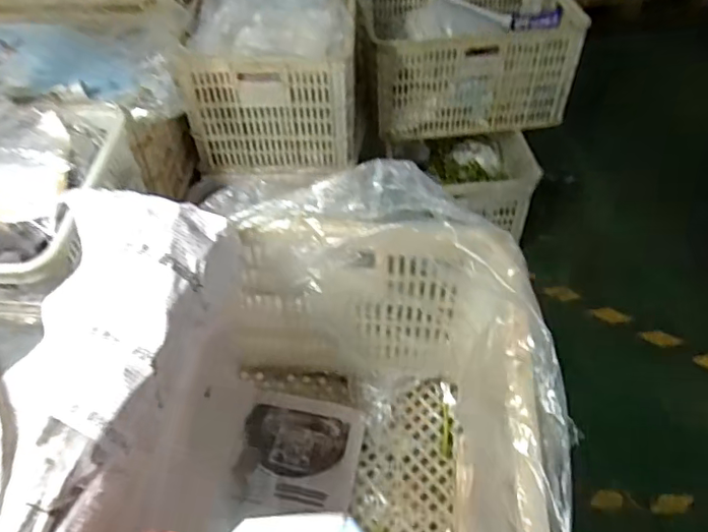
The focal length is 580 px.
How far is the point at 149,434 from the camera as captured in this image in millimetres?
550

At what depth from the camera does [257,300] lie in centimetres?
74.1

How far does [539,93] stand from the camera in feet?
5.623

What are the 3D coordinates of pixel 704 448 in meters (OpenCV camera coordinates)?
(0.944, 0.489, 1.572)

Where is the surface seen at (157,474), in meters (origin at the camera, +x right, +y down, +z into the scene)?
(-0.190, 0.202, 0.563)

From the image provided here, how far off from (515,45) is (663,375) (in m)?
1.041

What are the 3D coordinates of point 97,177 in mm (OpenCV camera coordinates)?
(-449, -155, 1002)

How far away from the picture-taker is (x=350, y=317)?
75.8 centimetres

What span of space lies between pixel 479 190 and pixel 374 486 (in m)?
1.039

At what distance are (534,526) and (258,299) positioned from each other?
428 millimetres

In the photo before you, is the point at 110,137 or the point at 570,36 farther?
the point at 570,36

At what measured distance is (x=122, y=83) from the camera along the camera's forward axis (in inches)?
47.42

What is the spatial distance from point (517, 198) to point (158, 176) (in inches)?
39.27

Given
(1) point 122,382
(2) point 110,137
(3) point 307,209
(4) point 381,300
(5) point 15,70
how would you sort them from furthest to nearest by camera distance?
1. (5) point 15,70
2. (2) point 110,137
3. (4) point 381,300
4. (3) point 307,209
5. (1) point 122,382

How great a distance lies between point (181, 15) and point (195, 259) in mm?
982

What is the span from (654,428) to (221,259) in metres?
1.547

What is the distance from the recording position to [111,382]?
509 mm

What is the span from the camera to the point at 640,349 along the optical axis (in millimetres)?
1754

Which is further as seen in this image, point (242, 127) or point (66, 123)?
point (242, 127)

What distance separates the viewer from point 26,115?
108.1 centimetres

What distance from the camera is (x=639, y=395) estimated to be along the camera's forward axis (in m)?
1.739

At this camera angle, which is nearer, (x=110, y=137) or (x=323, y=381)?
(x=323, y=381)

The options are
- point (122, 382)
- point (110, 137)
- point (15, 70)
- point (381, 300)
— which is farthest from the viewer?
point (15, 70)
